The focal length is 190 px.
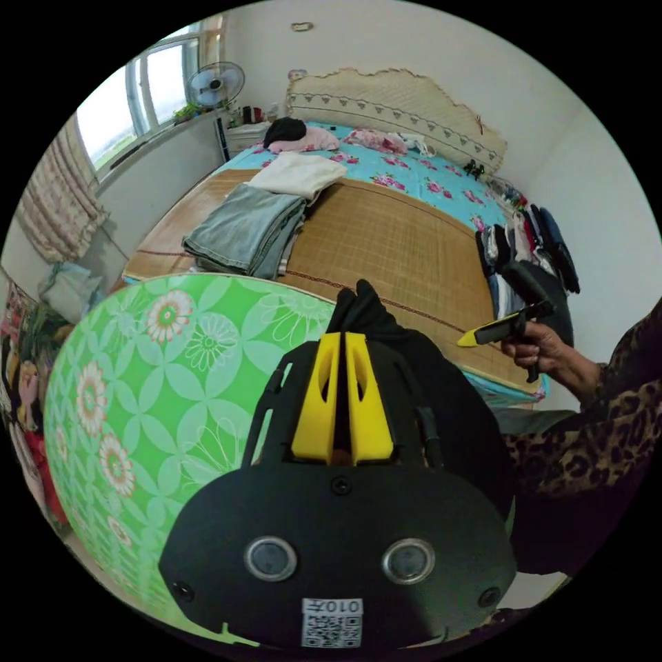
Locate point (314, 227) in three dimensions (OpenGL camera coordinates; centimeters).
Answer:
(-8.6, 50.1, -79.3)

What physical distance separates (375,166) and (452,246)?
929mm

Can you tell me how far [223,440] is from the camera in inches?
7.61

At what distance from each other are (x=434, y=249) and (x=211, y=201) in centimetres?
133.1

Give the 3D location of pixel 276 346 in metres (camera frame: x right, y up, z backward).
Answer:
(-0.073, -0.010, -0.243)

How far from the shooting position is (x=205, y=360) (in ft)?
0.737

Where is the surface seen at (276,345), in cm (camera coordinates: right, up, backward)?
(-7.2, -0.8, -24.4)

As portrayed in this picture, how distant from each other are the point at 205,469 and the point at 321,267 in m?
0.716

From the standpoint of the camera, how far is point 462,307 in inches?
31.27

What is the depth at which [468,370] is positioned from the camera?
28.03 inches

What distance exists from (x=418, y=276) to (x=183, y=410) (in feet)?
3.016

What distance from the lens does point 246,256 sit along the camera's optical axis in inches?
21.32

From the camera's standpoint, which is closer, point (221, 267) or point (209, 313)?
point (209, 313)

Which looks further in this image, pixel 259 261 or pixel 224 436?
pixel 259 261

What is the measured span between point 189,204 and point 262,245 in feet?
2.917

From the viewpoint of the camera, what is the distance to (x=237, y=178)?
98.2 centimetres

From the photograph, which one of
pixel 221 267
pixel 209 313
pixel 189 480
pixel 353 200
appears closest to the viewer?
pixel 189 480

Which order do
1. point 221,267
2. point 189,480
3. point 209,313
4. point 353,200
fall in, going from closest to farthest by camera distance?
point 189,480 → point 209,313 → point 221,267 → point 353,200

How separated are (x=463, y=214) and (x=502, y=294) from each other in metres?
0.776

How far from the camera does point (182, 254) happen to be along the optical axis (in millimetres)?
698

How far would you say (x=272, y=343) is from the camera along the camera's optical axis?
0.244m

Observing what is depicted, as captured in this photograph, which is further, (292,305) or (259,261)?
(259,261)

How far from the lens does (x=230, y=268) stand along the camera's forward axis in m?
0.552
